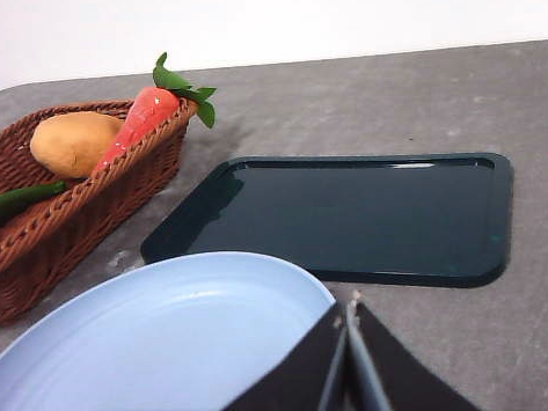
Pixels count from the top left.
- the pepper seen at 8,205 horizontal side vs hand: Left
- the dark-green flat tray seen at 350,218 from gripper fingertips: 26 cm
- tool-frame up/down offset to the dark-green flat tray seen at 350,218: Down: 7 cm
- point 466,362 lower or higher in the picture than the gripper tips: Lower
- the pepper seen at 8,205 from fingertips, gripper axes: Left: 29 cm, then down: 8 cm, then forward: 31 cm
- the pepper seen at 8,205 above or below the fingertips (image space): Above
